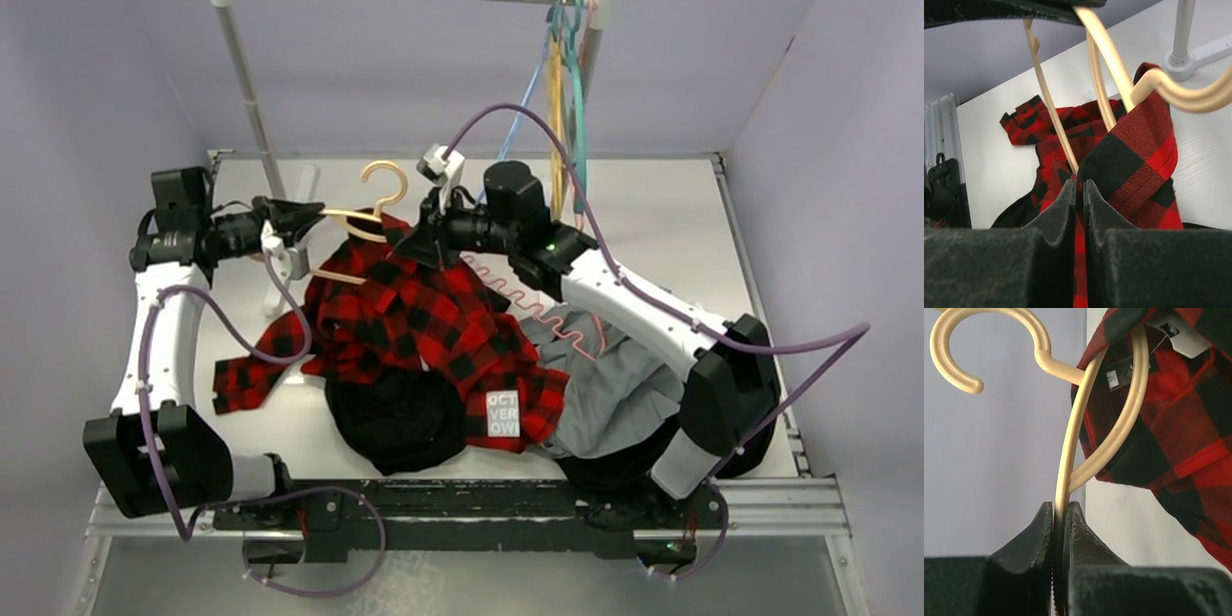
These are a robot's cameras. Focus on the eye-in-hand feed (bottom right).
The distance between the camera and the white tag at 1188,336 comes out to 165 millimetres.
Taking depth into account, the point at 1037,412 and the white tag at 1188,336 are 504 millimetres apart.
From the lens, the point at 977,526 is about 521 millimetres away.
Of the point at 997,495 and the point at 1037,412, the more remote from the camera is the point at 1037,412.
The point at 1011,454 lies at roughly 585 millimetres from the camera.
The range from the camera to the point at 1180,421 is 199 millimetres.
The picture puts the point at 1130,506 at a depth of 502 millimetres.
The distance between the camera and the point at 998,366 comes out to 605 millimetres.
